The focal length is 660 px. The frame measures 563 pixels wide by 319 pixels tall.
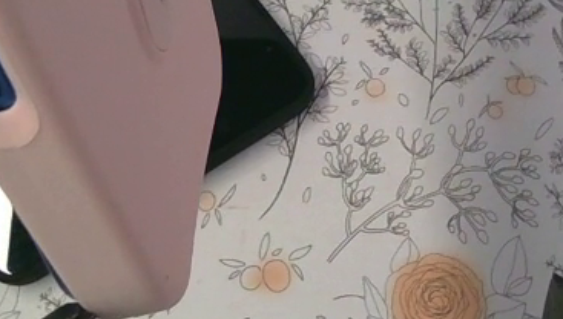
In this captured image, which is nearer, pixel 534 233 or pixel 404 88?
pixel 534 233

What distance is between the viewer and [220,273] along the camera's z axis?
27.0 centimetres

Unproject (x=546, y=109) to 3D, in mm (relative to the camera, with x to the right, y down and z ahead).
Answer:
(121, -23, 291)

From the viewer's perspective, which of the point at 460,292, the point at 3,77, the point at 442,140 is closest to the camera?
the point at 3,77

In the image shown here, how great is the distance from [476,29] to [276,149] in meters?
0.11

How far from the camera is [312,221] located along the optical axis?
0.28 m

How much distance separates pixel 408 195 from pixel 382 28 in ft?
0.27

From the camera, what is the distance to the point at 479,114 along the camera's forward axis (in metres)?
0.29

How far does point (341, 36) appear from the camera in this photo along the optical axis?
0.30 m

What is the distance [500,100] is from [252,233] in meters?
0.13

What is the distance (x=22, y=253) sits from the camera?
26.4cm

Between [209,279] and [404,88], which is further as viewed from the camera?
[404,88]

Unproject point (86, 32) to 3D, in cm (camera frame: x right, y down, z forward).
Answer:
(-2.4, -1.5, 8.1)

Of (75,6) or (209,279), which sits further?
(209,279)

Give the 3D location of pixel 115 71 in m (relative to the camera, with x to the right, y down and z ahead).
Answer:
(-0.022, -0.012, 0.088)

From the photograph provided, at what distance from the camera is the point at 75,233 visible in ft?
0.28

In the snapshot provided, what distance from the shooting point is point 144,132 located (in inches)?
3.76

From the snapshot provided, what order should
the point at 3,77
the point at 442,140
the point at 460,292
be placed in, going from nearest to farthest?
the point at 3,77 < the point at 460,292 < the point at 442,140

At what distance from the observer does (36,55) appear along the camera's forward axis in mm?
71

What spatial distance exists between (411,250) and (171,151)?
7.32 inches

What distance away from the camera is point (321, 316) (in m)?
0.27

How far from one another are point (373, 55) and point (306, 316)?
0.391ft

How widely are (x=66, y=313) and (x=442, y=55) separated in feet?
0.80
